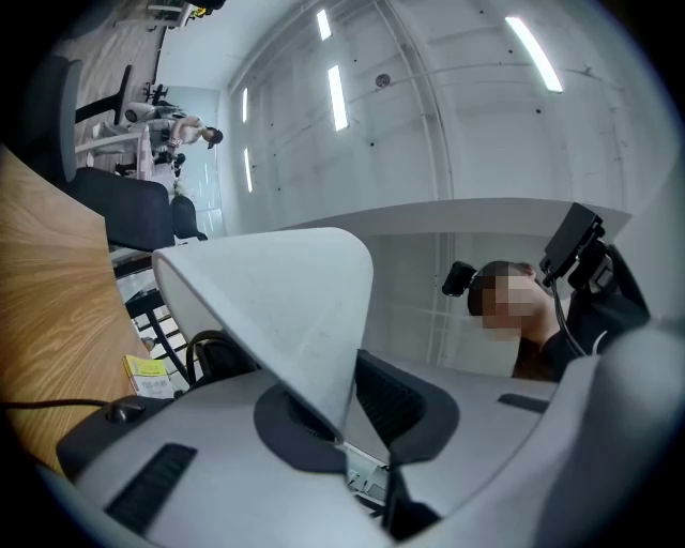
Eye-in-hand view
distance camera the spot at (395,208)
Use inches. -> About 43.9 inches.
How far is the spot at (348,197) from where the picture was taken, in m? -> Close to 2.970 meters.
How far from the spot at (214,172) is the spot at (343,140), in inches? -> It's about 148.0 inches.
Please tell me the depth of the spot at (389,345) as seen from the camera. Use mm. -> It's about 3247 millimeters away.
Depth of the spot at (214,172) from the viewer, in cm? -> I'd say 343.6 centimeters.
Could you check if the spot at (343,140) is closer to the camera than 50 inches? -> no
